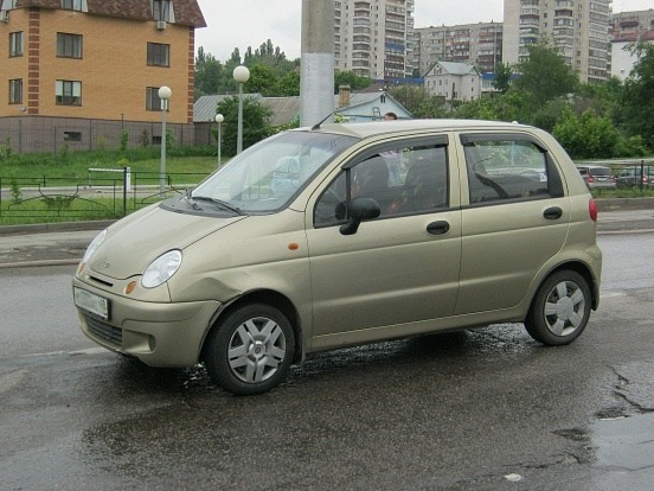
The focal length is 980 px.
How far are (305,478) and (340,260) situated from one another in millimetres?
1989

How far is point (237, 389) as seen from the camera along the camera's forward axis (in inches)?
244

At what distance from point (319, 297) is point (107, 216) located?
51.0 ft

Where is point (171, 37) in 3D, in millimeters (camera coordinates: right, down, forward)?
(-10096, -13475, 63610)

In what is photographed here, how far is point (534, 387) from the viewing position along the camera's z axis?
6654 mm

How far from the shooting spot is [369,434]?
556cm

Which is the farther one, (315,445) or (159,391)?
(159,391)

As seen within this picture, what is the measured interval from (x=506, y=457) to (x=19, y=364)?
3636 millimetres

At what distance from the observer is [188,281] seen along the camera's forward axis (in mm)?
6005

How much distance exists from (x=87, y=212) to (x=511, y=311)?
15.5 meters

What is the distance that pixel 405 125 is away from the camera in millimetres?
7247

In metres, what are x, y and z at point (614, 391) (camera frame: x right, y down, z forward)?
(1.92, 0.98, 6.55)

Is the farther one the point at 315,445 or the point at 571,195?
the point at 571,195

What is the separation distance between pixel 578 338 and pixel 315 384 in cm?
264

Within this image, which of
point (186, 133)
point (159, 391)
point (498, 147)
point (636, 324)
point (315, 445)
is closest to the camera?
point (315, 445)

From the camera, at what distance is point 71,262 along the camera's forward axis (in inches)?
514

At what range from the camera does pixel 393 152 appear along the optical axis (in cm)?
698

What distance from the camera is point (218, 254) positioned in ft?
20.0

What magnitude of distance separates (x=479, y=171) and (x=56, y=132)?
54.5 metres

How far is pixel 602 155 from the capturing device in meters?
56.2

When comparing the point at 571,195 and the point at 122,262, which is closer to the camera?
the point at 122,262

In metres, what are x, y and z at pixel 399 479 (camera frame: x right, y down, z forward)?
(0.36, 1.15, 4.82)

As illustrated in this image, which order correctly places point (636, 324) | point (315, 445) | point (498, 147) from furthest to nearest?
point (636, 324) → point (498, 147) → point (315, 445)
